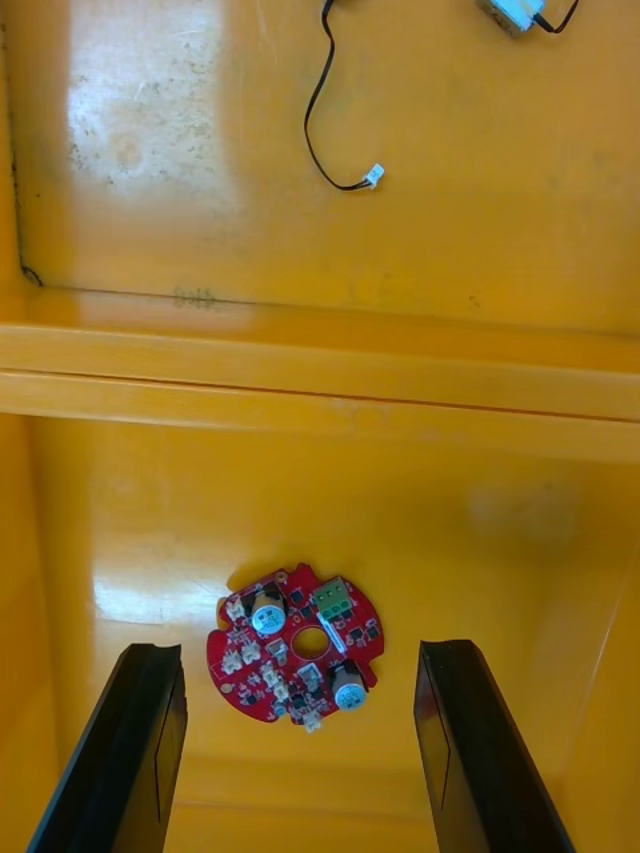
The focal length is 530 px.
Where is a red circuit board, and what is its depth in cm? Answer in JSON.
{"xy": [359, 635], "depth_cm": 27.3}
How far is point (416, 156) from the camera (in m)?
0.207
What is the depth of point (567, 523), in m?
0.257
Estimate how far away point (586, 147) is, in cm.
20.5
